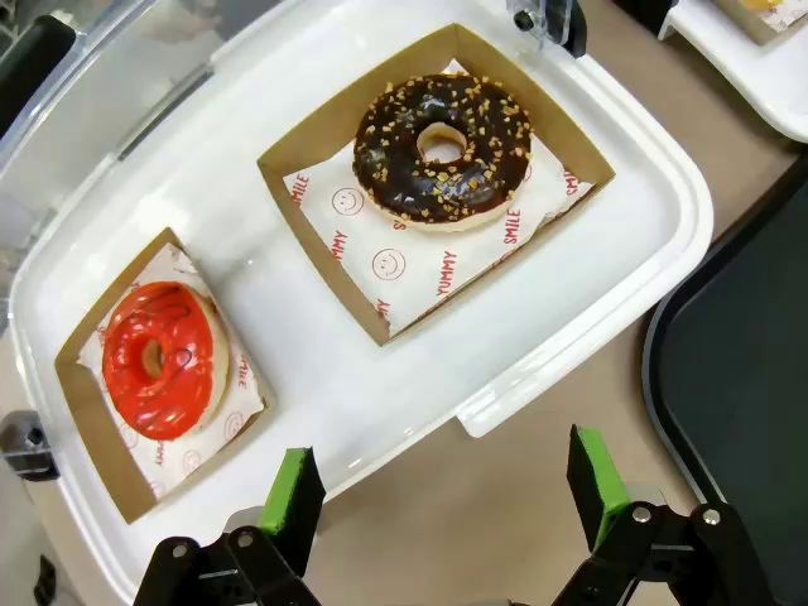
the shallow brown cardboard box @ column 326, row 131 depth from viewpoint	24.4 centimetres
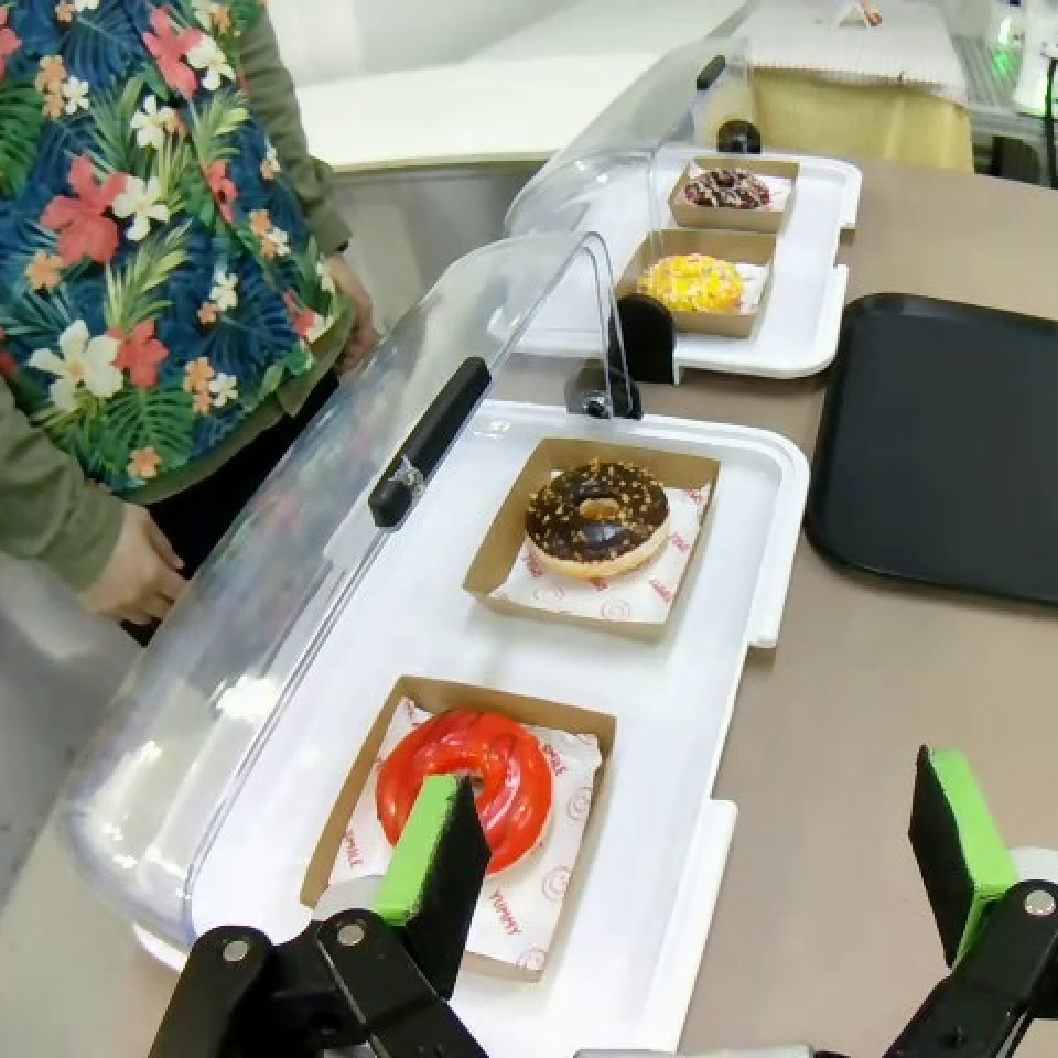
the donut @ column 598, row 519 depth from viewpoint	50.9 centimetres
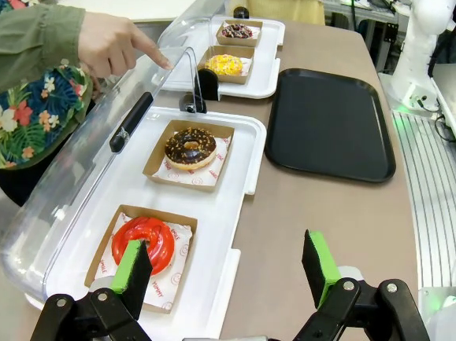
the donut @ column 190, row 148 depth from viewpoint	50.9 centimetres
